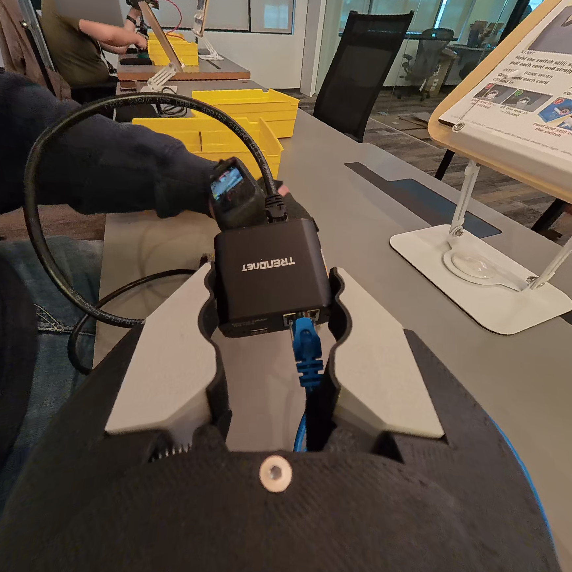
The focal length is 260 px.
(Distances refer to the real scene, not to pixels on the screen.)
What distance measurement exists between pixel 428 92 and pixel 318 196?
623.8 centimetres

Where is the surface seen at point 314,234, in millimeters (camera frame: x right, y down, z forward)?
(14, -26, 134)

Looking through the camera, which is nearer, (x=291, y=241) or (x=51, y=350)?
(x=291, y=241)

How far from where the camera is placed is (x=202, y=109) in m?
0.158

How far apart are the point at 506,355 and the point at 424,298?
109 millimetres

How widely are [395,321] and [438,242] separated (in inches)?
17.95

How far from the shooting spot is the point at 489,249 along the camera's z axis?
474 millimetres

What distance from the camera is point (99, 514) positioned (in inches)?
1.65

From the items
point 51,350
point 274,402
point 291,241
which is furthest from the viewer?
point 51,350

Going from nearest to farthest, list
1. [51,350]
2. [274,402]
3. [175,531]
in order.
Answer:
1. [175,531]
2. [274,402]
3. [51,350]

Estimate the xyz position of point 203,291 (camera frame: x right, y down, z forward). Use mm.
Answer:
(-34, 2, 106)

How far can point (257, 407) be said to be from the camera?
254 millimetres

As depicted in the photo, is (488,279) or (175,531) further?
(488,279)

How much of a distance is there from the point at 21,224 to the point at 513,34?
7.530 ft

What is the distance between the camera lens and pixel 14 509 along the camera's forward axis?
0.146 feet

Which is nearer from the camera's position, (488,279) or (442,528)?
(442,528)

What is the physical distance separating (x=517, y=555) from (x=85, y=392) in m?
0.094

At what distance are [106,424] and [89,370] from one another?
0.295 meters

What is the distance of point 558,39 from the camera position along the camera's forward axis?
1.100 ft

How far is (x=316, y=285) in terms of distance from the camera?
118 mm

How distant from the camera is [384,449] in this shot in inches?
2.49

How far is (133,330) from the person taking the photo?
0.085m

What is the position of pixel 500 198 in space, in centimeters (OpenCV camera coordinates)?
(174.0, -71.1, 226.5)
